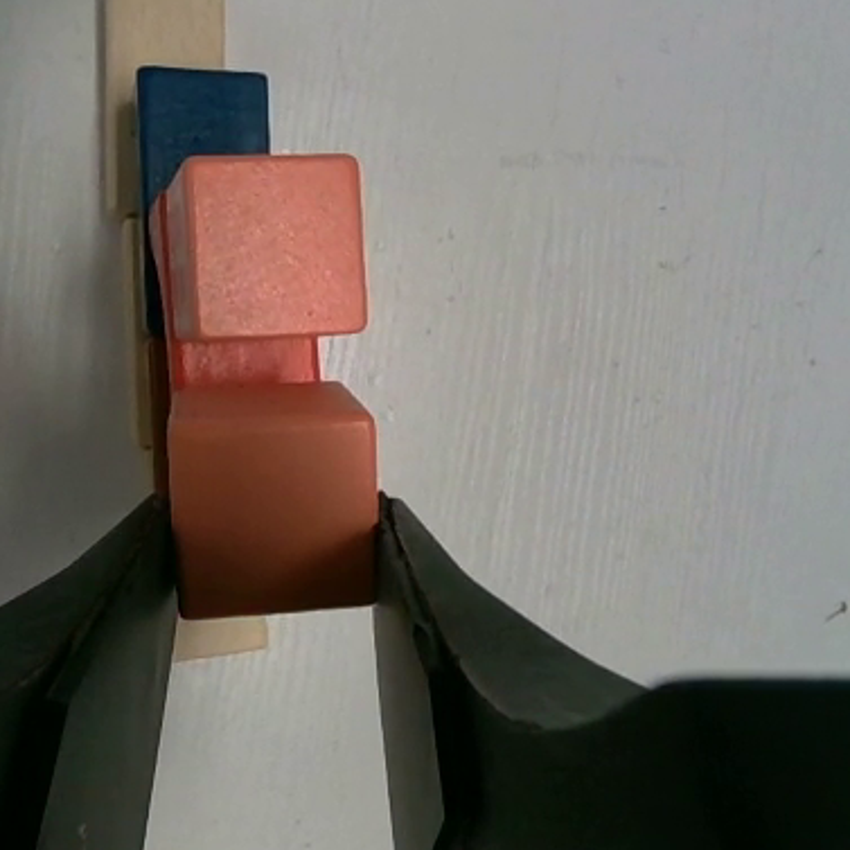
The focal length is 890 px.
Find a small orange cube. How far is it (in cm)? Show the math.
Pixel: (262, 231)
Endpoints: (261, 157), (269, 337)
Apparent size = sqrt((269 - 261)**2 + (337 - 157)**2) = 180 px
Physical size ~ 2.9 cm
Distance from the camera = focal length * physical size / apparent size = 890 * 2.9 / 180 = 14.3 cm
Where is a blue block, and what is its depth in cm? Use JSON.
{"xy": [188, 111], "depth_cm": 19.8}
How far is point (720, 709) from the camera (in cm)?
3.3
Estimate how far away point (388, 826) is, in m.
0.28
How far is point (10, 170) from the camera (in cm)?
23.1
